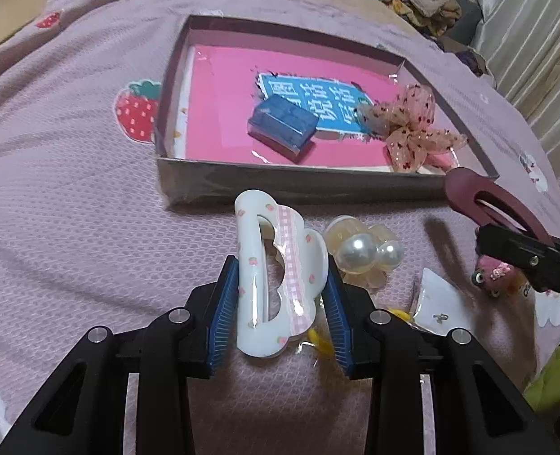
* **camera depth of the spot at pixel [231, 184] (inches):** 5.7
* **viewer distance to the spot at pixel [322, 415] (inches):** 4.6
* **the spot at pixel [496, 312] depth (inches):** 7.0
* **3D dist the spot at pixel [103, 266] to the spot at pixel [322, 415] (inches):** 5.3
* **proximity winner the spot at pixel [322, 66] vs the spot at pixel [360, 268]:** spot at pixel [360, 268]
* **deeper of the spot at pixel [351, 4] and the spot at pixel [103, 266]:** spot at pixel [351, 4]
* **distance the spot at pixel [496, 312] to the spot at pixel [351, 4] (inches):** 32.9
* **the spot at pixel [360, 268] to the spot at pixel [322, 66] dist (inches):** 10.3
